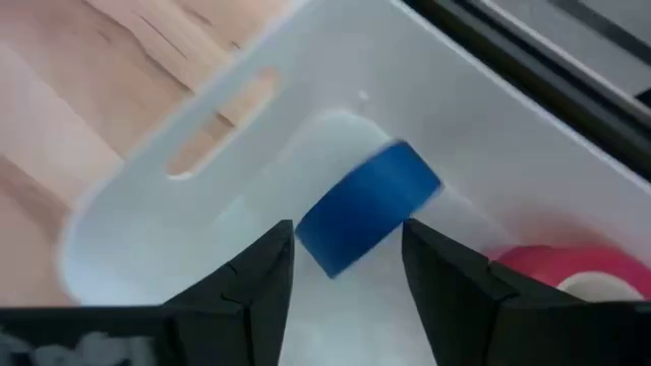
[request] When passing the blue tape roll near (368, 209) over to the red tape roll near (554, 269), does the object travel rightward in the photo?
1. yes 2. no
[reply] 1. yes
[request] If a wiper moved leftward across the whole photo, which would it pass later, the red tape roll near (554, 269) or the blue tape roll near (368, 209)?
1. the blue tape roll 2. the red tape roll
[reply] 1. the blue tape roll
